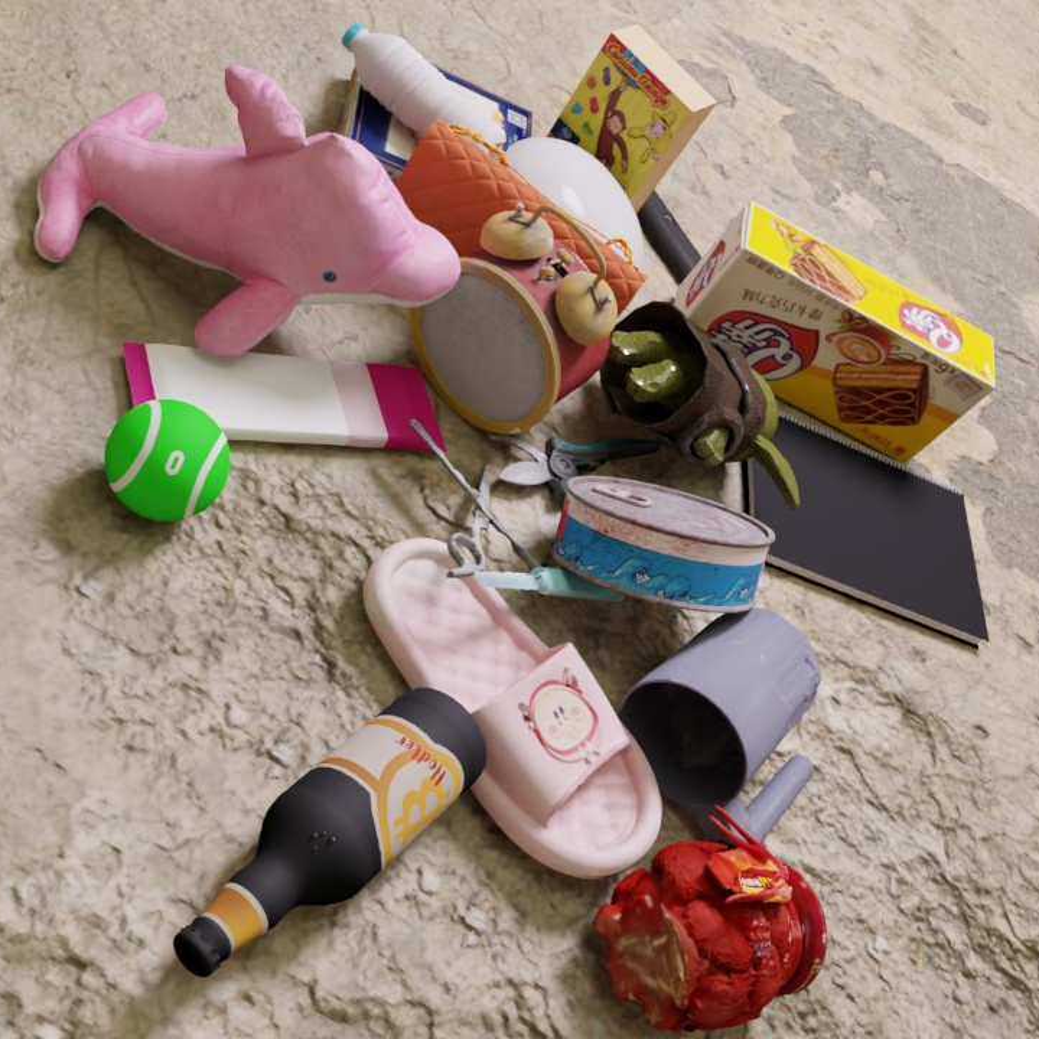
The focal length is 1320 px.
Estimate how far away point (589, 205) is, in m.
0.969
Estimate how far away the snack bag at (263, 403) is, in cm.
80.3
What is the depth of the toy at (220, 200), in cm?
78.5
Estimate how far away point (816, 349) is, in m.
0.998
